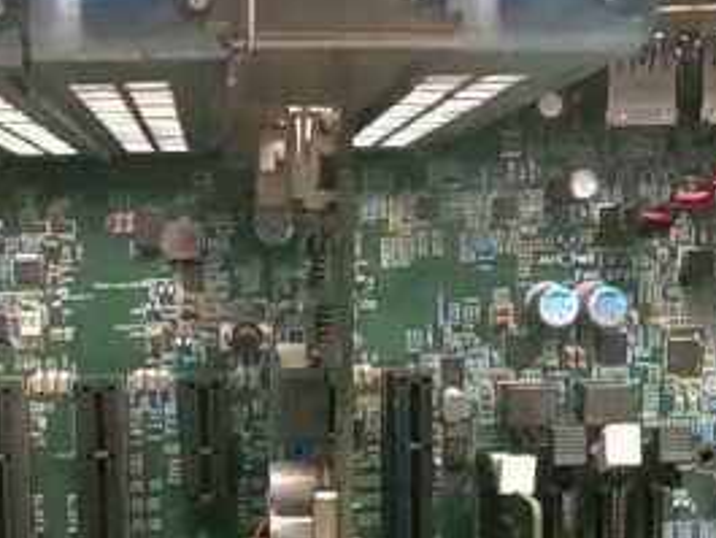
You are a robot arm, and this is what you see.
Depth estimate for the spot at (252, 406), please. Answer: 215 mm
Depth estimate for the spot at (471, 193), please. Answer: 220 mm
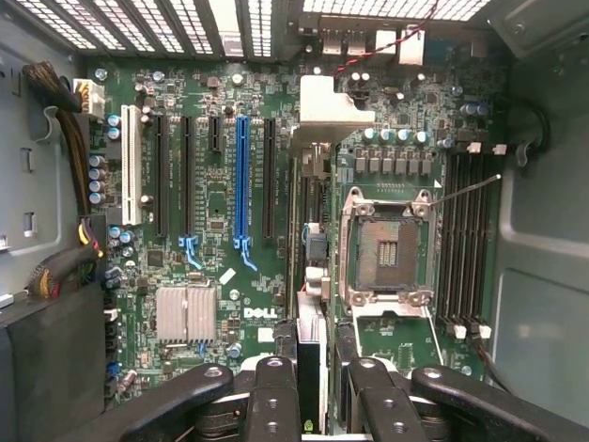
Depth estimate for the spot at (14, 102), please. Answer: 207 mm
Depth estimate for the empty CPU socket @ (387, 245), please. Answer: 295 mm
